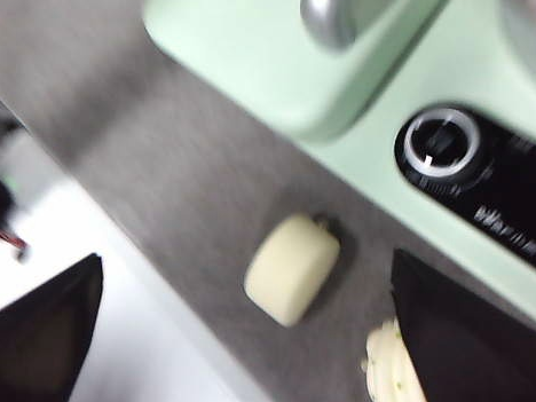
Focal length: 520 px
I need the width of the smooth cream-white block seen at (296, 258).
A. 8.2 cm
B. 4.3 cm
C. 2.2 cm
B
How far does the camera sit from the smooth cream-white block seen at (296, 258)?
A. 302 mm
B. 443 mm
A
